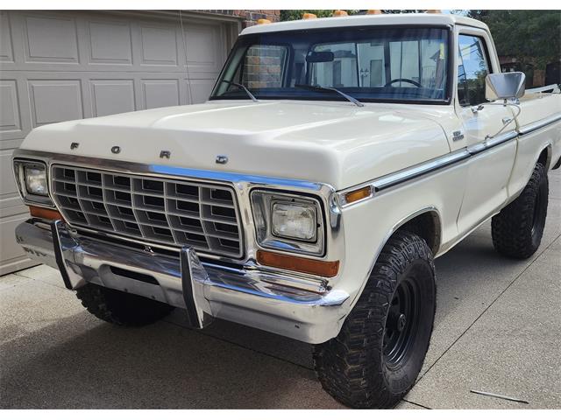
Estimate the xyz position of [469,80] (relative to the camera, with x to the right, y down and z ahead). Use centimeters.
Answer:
(121, -83, 368)

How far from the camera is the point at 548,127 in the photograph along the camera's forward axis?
4840mm

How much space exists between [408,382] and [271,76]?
2.10m

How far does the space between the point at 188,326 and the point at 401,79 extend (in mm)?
2034

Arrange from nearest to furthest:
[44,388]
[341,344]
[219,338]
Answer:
[341,344] → [44,388] → [219,338]

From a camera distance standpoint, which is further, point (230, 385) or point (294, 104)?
point (294, 104)

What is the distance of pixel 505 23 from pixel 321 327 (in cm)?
2028

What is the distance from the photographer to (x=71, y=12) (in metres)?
4.89

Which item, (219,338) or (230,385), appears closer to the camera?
(230,385)

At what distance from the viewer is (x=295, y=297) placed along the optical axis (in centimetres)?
217

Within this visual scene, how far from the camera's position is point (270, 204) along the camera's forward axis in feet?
7.32

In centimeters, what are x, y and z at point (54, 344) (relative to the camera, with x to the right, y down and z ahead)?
(-136, 81, 346)

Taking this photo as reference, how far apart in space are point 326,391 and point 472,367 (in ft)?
3.11

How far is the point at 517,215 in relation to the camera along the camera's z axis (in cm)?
458

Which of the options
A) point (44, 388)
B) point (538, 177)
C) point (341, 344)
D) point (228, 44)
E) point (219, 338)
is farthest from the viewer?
point (228, 44)

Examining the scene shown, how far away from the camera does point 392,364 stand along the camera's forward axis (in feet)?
9.19

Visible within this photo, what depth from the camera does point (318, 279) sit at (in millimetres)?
2213

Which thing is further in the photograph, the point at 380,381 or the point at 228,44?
the point at 228,44

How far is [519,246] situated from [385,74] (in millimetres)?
2081

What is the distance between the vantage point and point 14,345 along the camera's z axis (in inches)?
136

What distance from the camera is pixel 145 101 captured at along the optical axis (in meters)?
5.61

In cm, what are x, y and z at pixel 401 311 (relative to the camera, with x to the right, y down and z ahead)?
(60, 51, 287)

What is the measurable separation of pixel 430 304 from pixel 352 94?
4.50 feet
